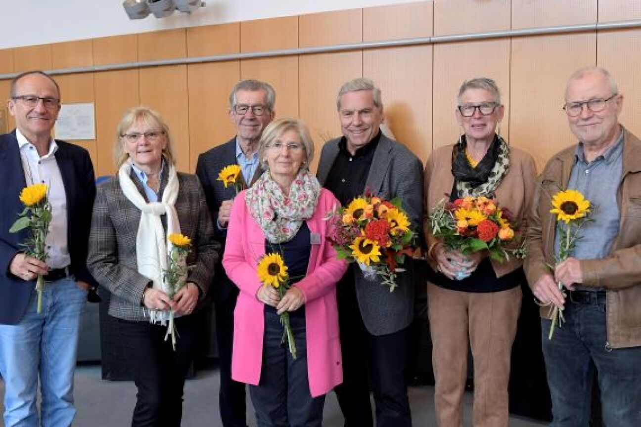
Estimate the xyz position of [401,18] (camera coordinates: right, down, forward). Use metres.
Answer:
(0.75, -1.79, 5.25)

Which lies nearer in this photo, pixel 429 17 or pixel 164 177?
pixel 164 177

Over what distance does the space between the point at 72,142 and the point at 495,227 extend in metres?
6.09

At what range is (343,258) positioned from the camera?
7.52 ft

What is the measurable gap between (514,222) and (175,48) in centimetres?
491

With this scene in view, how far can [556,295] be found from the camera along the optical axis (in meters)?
2.20

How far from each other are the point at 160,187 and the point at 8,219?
0.65m

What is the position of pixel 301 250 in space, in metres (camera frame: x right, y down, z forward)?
(-0.08, 0.15, 2.35)

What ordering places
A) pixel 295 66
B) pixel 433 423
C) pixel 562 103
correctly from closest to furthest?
pixel 433 423 < pixel 562 103 < pixel 295 66

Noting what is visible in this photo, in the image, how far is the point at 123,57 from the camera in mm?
6555

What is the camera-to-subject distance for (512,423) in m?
3.51

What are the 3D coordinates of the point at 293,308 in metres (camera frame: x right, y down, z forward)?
(-0.10, 0.37, 2.21)

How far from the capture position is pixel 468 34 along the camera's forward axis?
4977 millimetres

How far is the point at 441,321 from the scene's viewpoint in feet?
8.62

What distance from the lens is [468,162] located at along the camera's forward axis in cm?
259

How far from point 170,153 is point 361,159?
0.89m

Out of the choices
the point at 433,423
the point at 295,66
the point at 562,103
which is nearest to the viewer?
the point at 433,423

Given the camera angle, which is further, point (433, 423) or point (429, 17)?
point (429, 17)

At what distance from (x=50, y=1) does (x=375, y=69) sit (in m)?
4.13

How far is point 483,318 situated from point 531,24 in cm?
318

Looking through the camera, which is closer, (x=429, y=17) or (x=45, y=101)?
(x=45, y=101)

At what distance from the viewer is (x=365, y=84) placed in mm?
2670

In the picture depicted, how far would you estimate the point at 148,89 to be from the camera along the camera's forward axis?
257 inches
